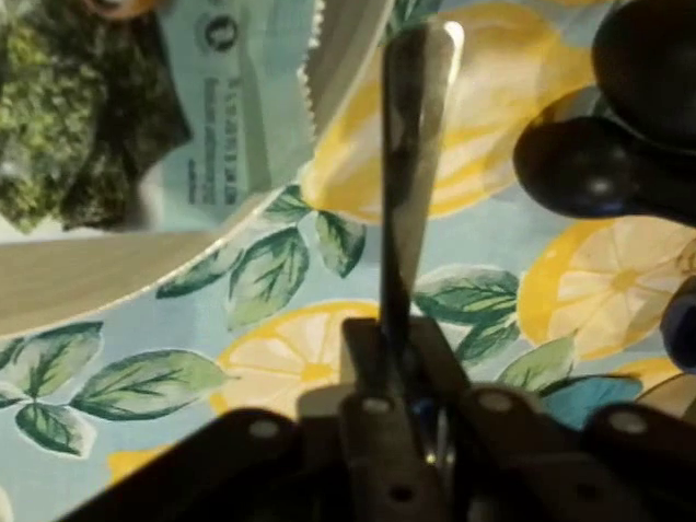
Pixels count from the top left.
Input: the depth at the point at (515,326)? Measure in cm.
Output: roughly 31 centimeters
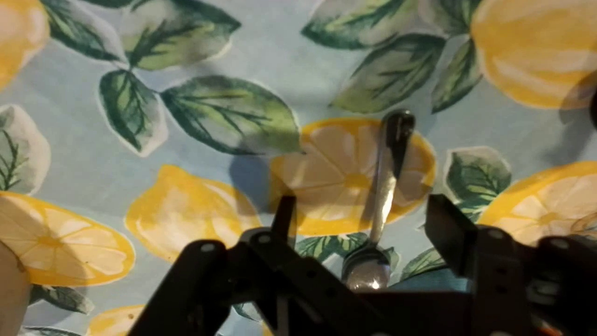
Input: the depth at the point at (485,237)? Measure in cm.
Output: roughly 12 centimeters
